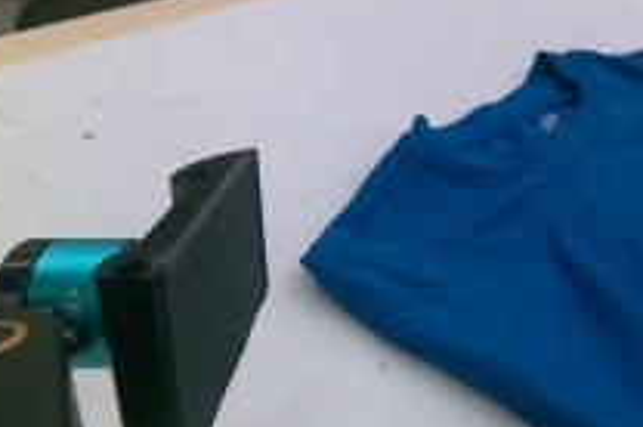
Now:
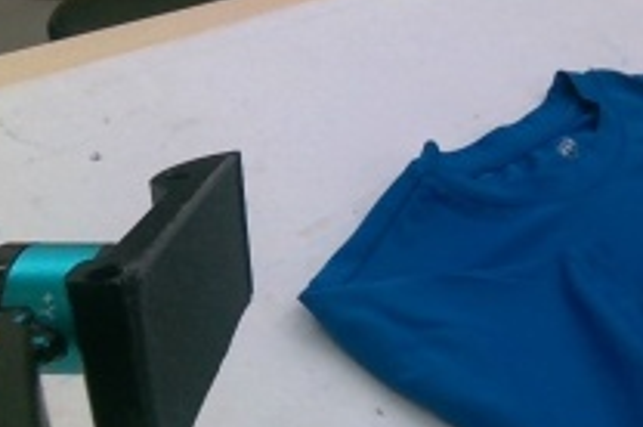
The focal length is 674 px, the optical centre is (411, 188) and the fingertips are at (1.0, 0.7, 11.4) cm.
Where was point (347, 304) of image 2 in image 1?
[347, 267]
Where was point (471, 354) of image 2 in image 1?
[469, 309]
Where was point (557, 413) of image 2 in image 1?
[553, 360]
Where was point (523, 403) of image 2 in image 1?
[521, 352]
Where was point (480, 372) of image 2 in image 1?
[478, 325]
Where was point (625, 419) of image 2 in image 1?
[617, 363]
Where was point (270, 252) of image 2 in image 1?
[268, 221]
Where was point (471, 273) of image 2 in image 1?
[464, 237]
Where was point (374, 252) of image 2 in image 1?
[370, 218]
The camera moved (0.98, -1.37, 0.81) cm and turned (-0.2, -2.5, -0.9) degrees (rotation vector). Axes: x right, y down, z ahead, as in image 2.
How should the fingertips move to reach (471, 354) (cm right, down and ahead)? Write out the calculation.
Match in image 1: (469, 309)
Lens distortion: small
Without the rotation = (469, 309) rotated by (0.2, 2.5, 0.9) degrees = (497, 308)
Parallax in y = 308 - 354 = -46 px
Pixels from centre = 308 - 188 = 120 px
Depth = (focal length * move down - pixels from centre * move ahead) / parallax = (674 * (-1.37) - 120 * 0.81) / (-46) = (-923.38 - 97.2) / (-46) = -1020.58 / (-46) = 22.2 cm
Right of the camera = (x - centre x) * depth / focal length = (471 - 411) * 22.2 / 674 = 2.0 cm
Down from the camera = (y - centre y) * depth / focal length = (354 - 188) * 22.2 / 674 = 5.5 cm
From the fingertips = (right, down, depth) - fingertips = (2.0, 5.5, 22.2) - (1.0, 0.7, 11.4) = (1.0, 4.8, 10.8) cm
Is that point where the fingertips would close? no
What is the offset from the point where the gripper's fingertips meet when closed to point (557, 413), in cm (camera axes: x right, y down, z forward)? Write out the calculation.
Match in image 1: (553, 360)
Lens distortion: small
Without the rotation = (553, 360) rotated by (0.2, 2.5, 0.9) degrees = (581, 362)
Parallax in y = 362 - 413 = -51 px
Pixels from centre = 362 - 188 = 174 px
Depth = (focal length * move down - pixels from centre * move ahead) / parallax = (674 * (-1.37) - 174 * 0.81) / (-51) = (-923.38 - 140.94) / (-51) = -1064.32 / (-51) = 20.9 cm
Right of the camera = (x - centre x) * depth / focal length = (557 - 411) * 20.9 / 674 = 4.5 cm
Down from the camera = (y - centre y) * depth / focal length = (413 - 188) * 20.9 / 674 = 7.0 cm
From the fingertips = (right, down, depth) - fingertips = (4.5, 7.0, 20.9) - (1.0, 0.7, 11.4) = (3.5, 6.3, 9.5) cm
Is that point where the fingertips would close? no
